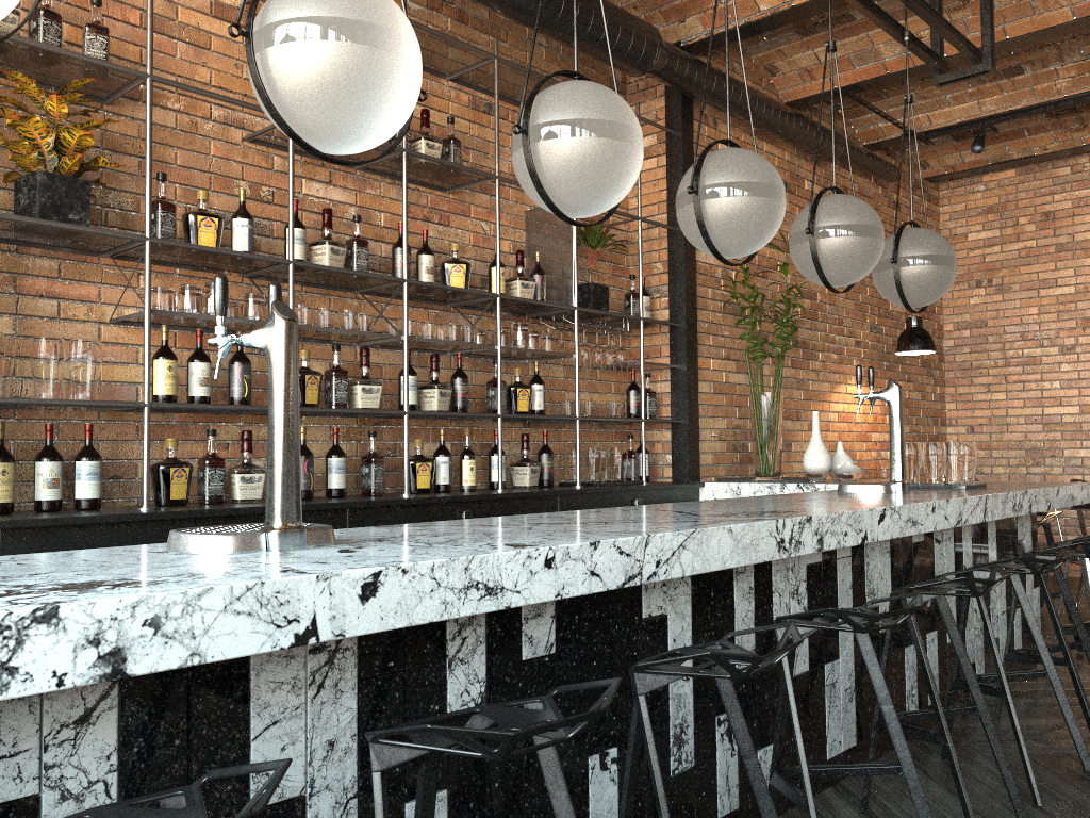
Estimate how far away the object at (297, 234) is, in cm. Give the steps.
Edges: (296, 198), (296, 261)
True size ≈ 25.9 cm
Size in the image = 261 - 198 = 63 px
Focal length ≈ 940 px
Depth = focal length * true size / size in the image = 940 * 25.9 / 63 = 386.4 cm
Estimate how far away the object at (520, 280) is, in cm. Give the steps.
Edges: (521, 249), (521, 299)
True size ≈ 25.4 cm
Size in the image = 299 - 249 = 50 px
Depth = focal length * true size / size in the image = 940 * 25.4 / 50 = 477.5 cm
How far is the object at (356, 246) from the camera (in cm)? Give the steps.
Edges: (360, 215), (355, 270)
True size ≈ 24.1 cm
Size in the image = sqrt((360 - 355)^2 + (270 - 215)^2) = 55 px
Depth = focal length * true size / size in the image = 940 * 24.1 / 55 = 411.9 cm
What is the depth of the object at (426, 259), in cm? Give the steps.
Edges: (425, 229), (427, 282)
True size ≈ 24.9 cm
Size in the image = sqrt((427 - 425)^2 + (282 - 229)^2) = 53 px
Depth = focal length * true size / size in the image = 940 * 24.9 / 53 = 441.6 cm
